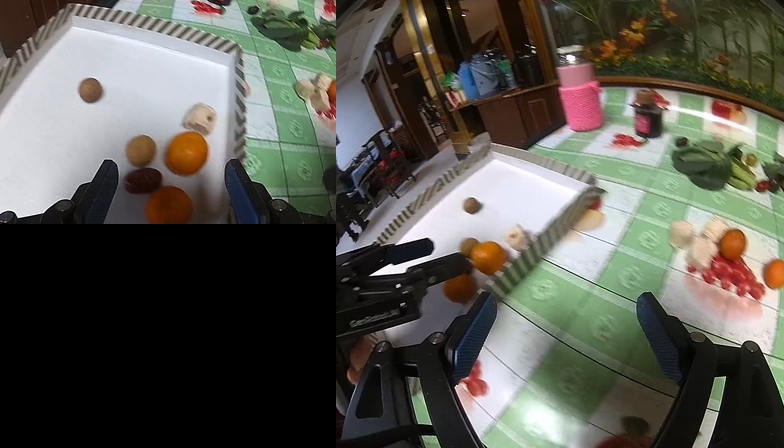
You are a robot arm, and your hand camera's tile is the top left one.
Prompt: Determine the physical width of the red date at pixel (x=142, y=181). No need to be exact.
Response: It's about 3 cm across.

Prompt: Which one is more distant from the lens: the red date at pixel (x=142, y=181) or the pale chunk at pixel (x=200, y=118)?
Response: The pale chunk, it's more distant.

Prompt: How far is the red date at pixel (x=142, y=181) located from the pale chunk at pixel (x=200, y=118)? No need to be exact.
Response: It's about 7 cm.

